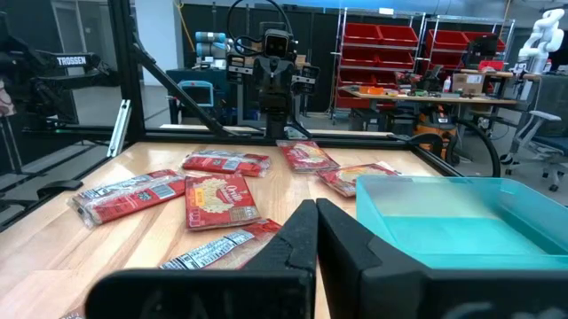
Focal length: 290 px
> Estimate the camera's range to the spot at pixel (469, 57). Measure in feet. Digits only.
11.6
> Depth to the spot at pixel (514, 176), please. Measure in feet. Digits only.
9.4
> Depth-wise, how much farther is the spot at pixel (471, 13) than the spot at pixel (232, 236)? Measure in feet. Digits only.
12.1
